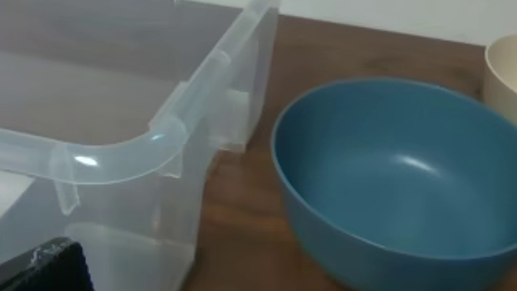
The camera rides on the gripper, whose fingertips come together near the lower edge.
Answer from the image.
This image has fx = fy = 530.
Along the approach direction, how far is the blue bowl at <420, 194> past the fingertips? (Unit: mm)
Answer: Approximately 236 mm.
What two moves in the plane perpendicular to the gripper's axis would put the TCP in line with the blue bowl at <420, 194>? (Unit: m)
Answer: 0.061 m right and 0.145 m down.
